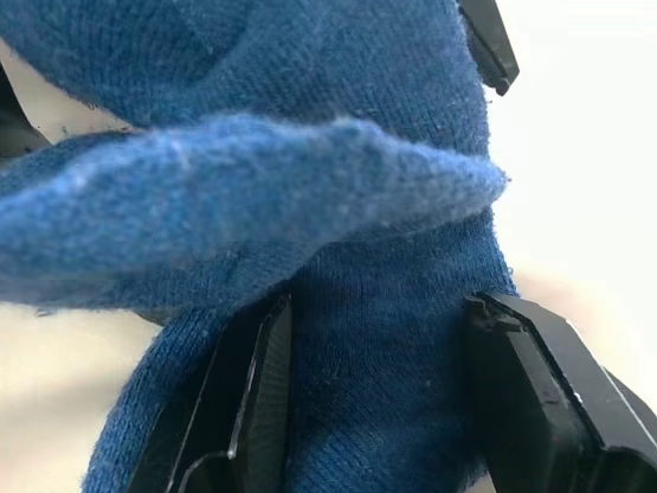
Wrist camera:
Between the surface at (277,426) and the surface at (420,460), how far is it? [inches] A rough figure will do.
1

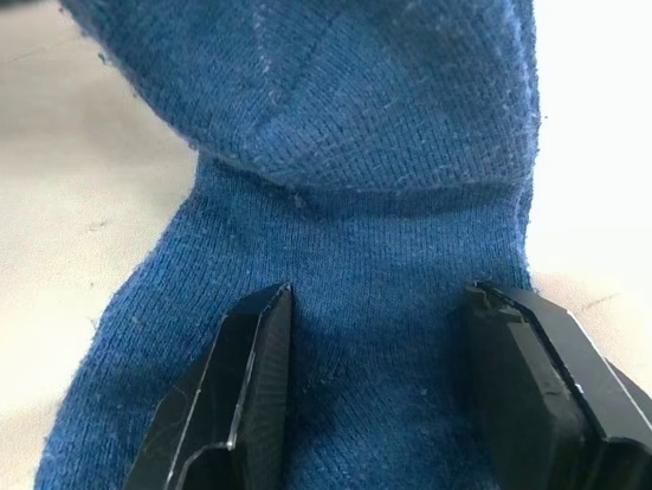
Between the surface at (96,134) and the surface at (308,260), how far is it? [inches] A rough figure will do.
3

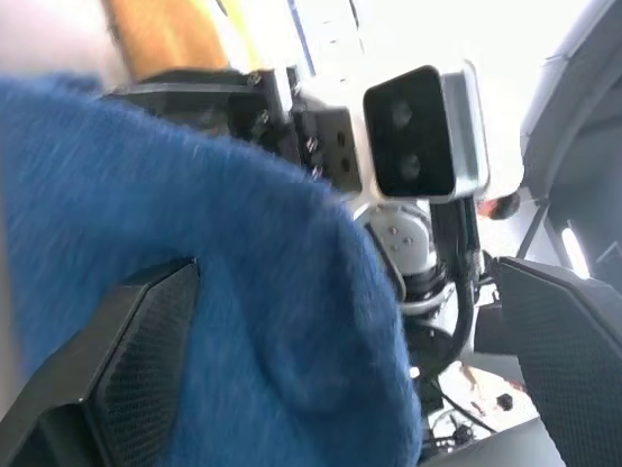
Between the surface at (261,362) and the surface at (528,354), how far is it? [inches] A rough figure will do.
2

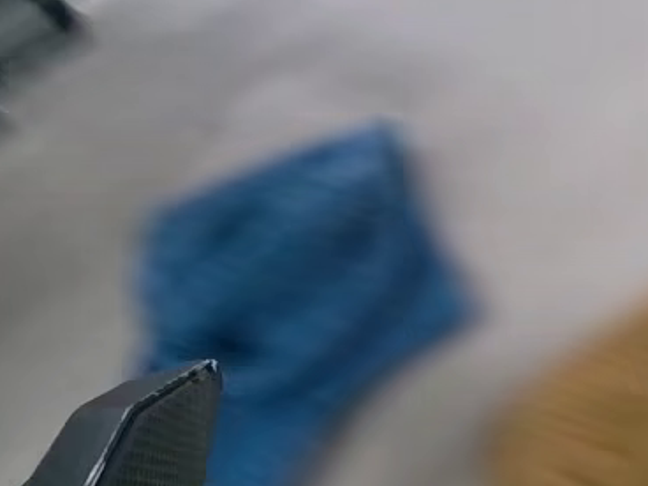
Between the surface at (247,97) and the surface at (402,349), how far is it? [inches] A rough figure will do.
5

